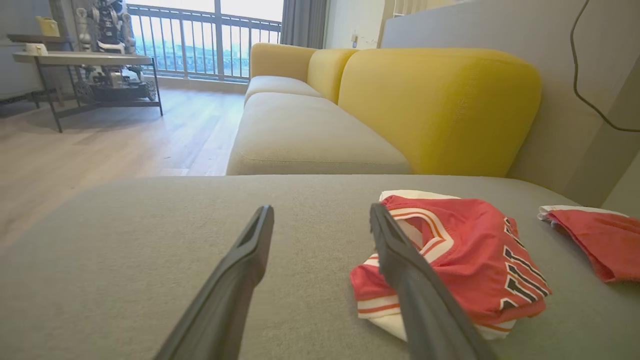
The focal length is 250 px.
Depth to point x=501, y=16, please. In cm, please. Around 84.7 cm.
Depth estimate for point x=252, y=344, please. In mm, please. Somewhere near 202 mm.
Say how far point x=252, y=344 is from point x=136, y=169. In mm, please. Best guess: 1375 mm.
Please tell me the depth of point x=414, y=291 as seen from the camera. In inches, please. Maybe 2.7 in.
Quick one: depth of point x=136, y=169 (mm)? I'd say 1227 mm.
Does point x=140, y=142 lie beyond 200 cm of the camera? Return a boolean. false
